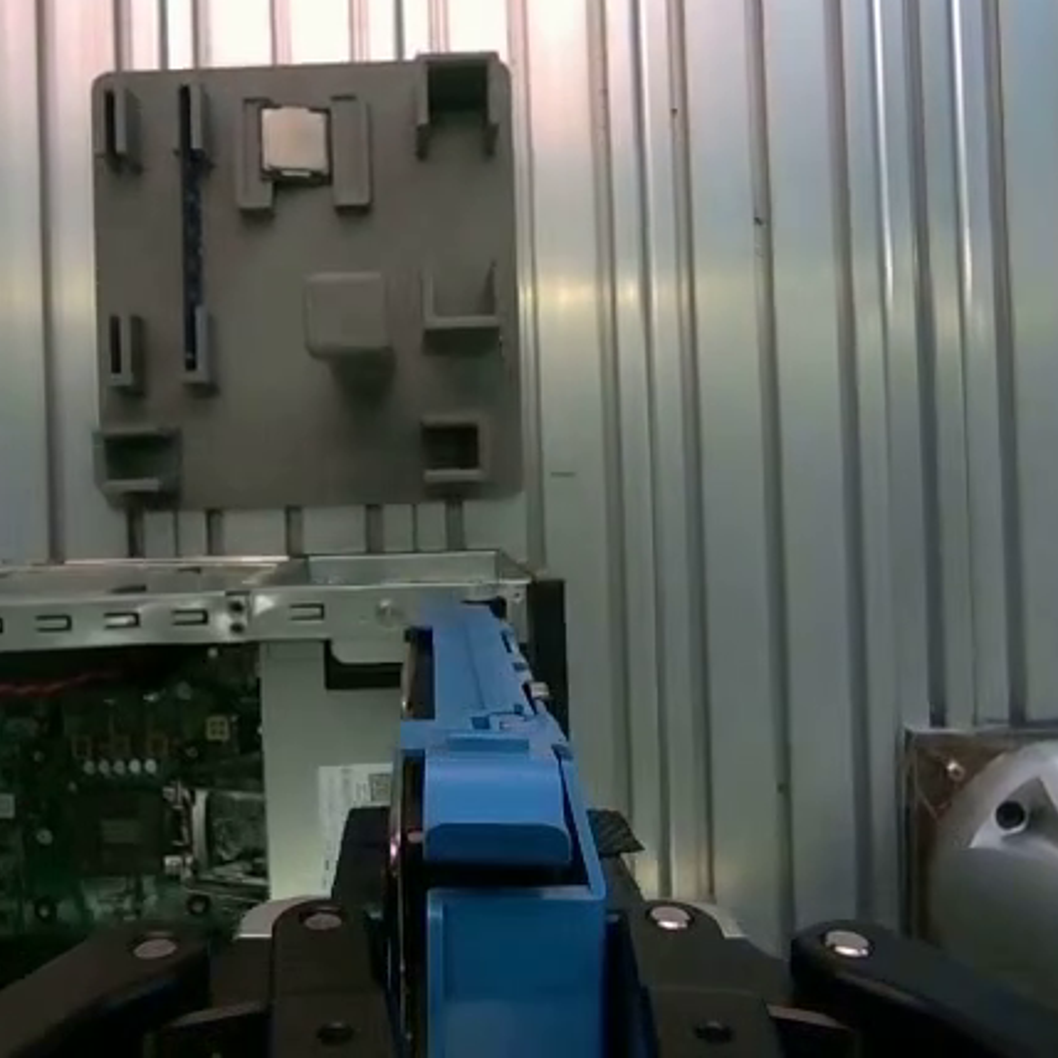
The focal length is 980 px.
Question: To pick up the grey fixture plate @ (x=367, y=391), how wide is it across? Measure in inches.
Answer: 8.1 in.

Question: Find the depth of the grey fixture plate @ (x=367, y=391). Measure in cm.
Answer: 48.0 cm.

